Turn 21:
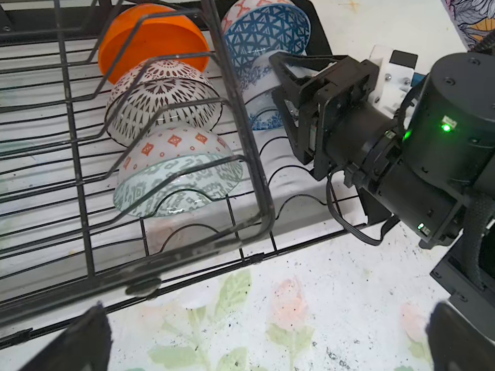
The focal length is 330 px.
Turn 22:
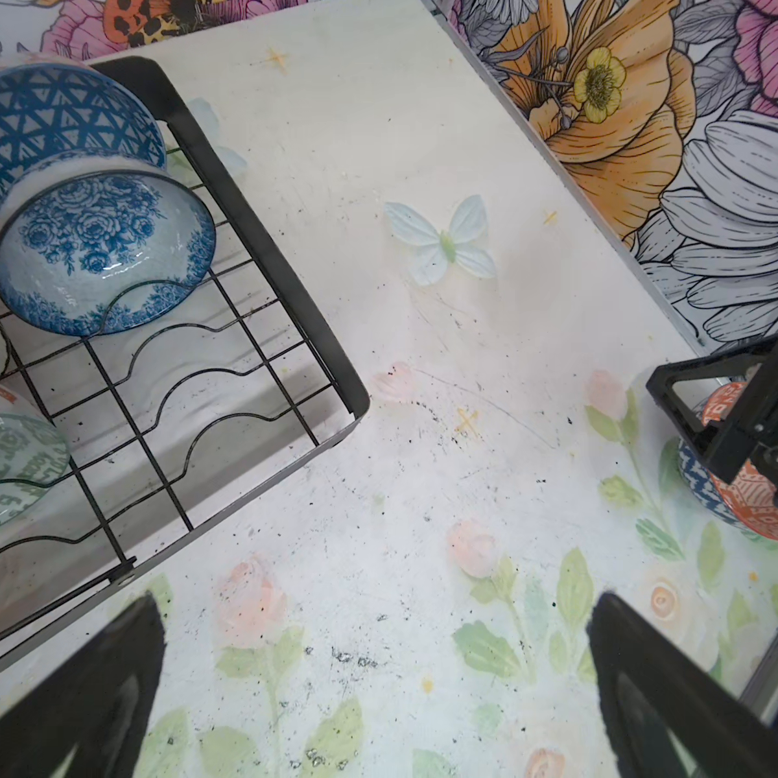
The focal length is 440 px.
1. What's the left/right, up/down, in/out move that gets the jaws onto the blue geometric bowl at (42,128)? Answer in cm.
17.8 cm left / 9.3 cm up / 20.7 cm forward
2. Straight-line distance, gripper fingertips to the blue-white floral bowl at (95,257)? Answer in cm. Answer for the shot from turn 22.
29.9 cm
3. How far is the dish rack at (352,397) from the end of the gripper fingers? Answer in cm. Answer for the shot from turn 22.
19.8 cm
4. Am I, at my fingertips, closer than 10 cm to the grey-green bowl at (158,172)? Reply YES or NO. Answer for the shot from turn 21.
NO
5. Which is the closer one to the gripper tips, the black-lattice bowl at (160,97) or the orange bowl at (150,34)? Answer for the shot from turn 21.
the black-lattice bowl
